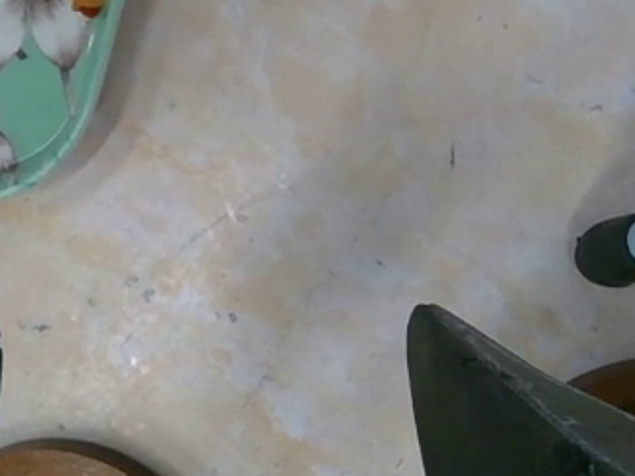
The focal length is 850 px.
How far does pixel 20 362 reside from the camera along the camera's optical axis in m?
0.276

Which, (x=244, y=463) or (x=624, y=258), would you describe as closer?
(x=624, y=258)

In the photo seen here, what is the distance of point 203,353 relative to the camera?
0.273 meters

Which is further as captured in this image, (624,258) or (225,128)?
(225,128)

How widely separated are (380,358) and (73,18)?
145 mm

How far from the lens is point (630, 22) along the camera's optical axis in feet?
0.848

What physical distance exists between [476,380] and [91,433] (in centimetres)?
19.4

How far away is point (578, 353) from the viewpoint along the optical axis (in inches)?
10.47

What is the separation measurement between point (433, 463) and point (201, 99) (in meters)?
0.162

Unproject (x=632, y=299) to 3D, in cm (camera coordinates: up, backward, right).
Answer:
(-1.8, -26.4, 9.2)

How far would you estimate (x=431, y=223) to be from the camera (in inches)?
10.47

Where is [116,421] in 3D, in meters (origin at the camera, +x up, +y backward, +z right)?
(-0.060, -0.276, -0.066)

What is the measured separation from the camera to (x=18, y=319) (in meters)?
0.275

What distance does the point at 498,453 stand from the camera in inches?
4.18

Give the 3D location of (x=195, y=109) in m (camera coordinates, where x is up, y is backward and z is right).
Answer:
(0.041, -0.267, -0.039)

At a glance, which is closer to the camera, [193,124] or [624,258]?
[624,258]

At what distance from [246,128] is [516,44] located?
8.5 centimetres

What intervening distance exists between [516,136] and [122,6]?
0.124m

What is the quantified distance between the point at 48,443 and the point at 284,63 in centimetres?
14.4

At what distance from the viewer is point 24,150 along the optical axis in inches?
10.52

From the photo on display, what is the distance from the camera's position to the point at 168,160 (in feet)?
0.882
